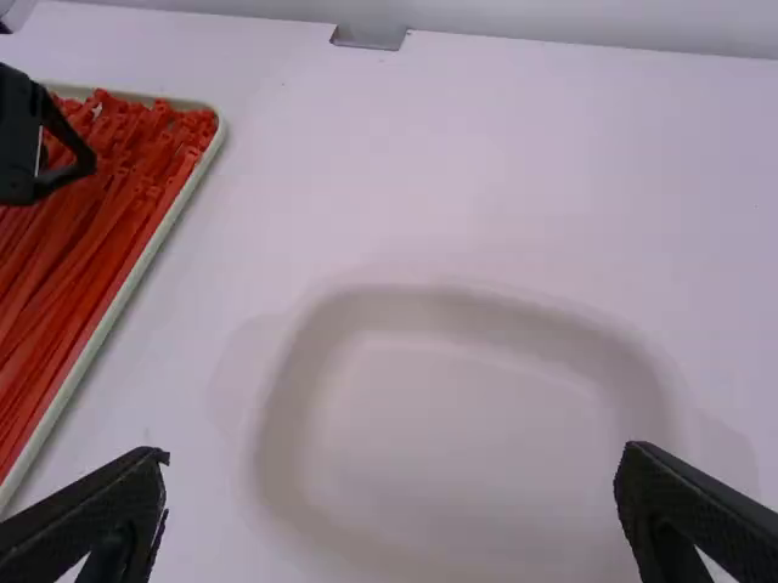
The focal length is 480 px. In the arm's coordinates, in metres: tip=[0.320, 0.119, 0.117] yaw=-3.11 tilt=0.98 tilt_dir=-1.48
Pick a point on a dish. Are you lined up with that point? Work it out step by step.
Dish: at (462, 412)
Where the gripper would land if it went straight down: (424, 528)
Error right in the image: about 0.022 m
Error up in the image: about 0.055 m
Image right, in the arm's axes = (cos(yaw), sin(yaw)) = (cos(-3.11), sin(-3.11)) = (-1.000, -0.032)
Image up, in the arm's axes = (-sin(yaw), cos(yaw)) = (0.032, -1.000)
Move = error right * image right + error up * image up = 0.022 * (-1.000, -0.032) + 0.055 * (0.032, -1.000) = (-0.020, -0.056) m
Target = tip + move = (0.320, 0.119) + (-0.020, -0.056) = (0.300, 0.063) m
Length of the move = sqrt((-0.020)^2 + (-0.056)^2) = 0.059 m
Lined up (within 0.02 m)? 0.059 >= 0.02, so no
